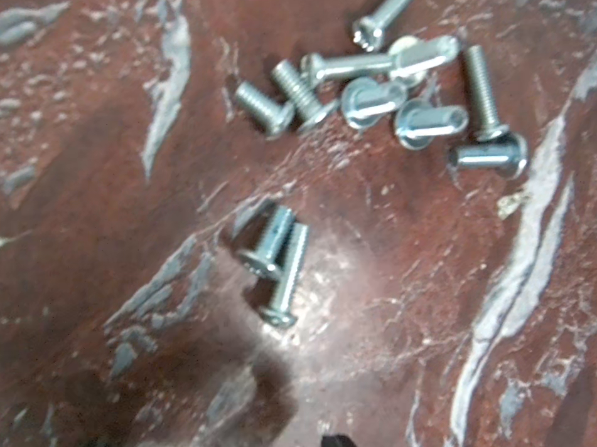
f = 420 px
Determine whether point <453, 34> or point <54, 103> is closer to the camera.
point <54, 103>
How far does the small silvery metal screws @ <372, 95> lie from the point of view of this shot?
around 10.8 cm
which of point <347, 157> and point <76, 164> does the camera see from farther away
point <347, 157>
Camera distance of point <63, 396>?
around 8.8 cm
